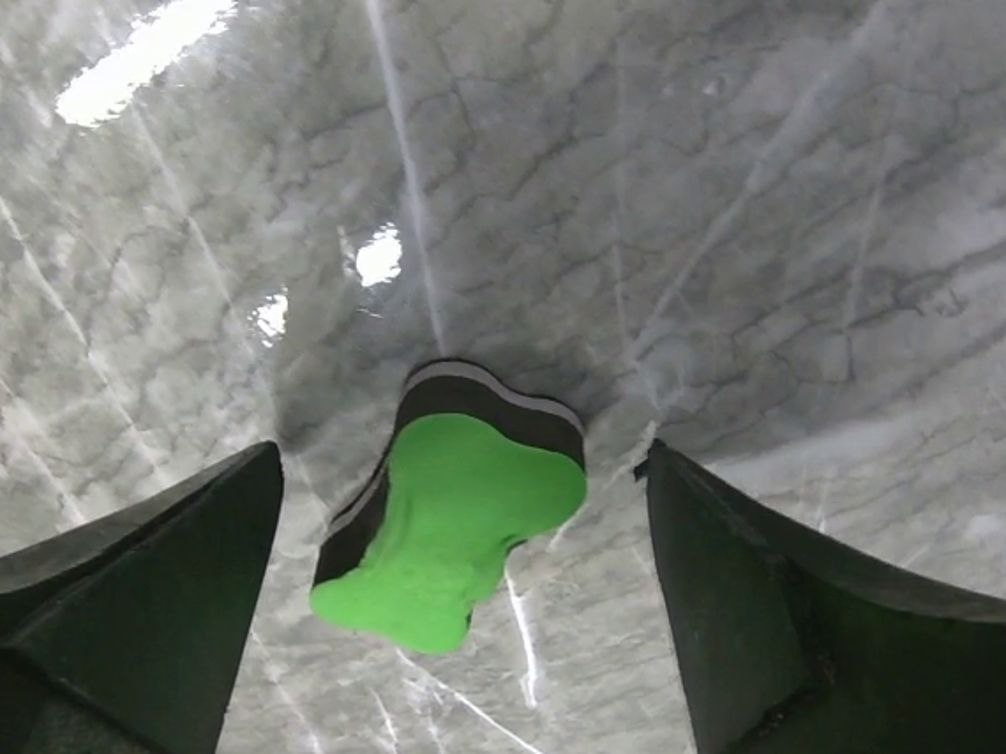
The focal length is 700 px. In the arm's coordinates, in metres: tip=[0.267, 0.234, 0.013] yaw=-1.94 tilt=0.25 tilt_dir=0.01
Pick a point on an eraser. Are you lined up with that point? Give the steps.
Eraser: at (454, 523)
Spot straight below the gripper: (460, 464)
Error right in the image: about 0.001 m
Error up in the image: about -0.001 m
Image right, in the arm's axes = (cos(yaw), sin(yaw)) = (cos(-1.94), sin(-1.94)) = (-0.361, -0.933)
Image up, in the arm's axes = (-sin(yaw), cos(yaw)) = (0.933, -0.361)
Move = error right * image right + error up * image up = 0.001 * (-0.361, -0.933) + (-0.001) * (0.933, -0.361) = (-0.001, -0.001) m
Target = tip + move = (0.267, 0.234) + (-0.001, -0.001) = (0.266, 0.233) m
Distance to move = sqrt((-0.001)^2 + (-0.001)^2) = 0.001 m
Lined up (within 0.02 m)? 0.001 < 0.02, so yes
